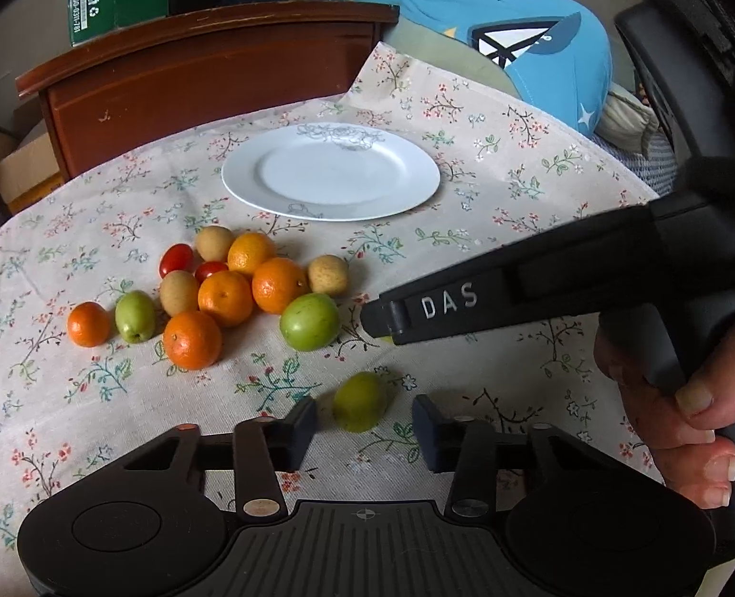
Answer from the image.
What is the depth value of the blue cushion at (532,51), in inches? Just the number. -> 11
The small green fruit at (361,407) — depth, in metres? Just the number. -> 0.15
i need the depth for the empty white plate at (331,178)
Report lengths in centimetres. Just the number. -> 32
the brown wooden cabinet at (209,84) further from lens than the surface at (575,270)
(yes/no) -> yes
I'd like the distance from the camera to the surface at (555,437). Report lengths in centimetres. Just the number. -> 8
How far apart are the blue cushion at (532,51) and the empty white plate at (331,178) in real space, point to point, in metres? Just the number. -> 0.26
